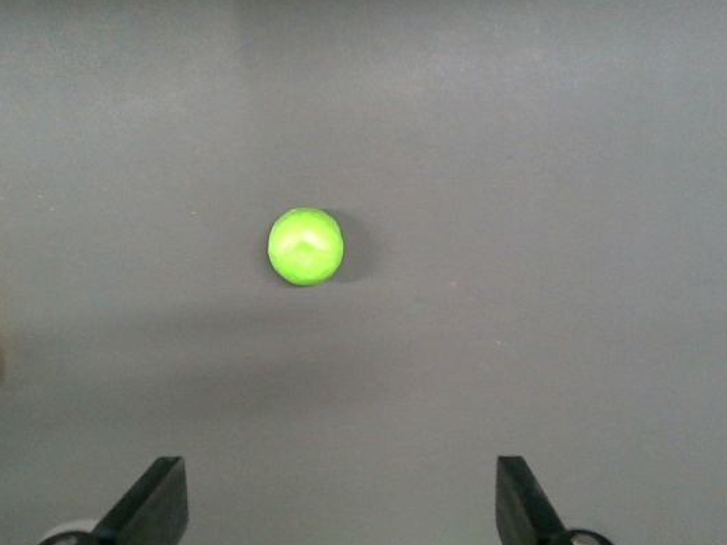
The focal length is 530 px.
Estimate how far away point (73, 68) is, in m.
0.528
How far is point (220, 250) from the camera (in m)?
0.577
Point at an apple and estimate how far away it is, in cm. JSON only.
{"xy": [306, 246], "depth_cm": 50.8}
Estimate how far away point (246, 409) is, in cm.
62.8
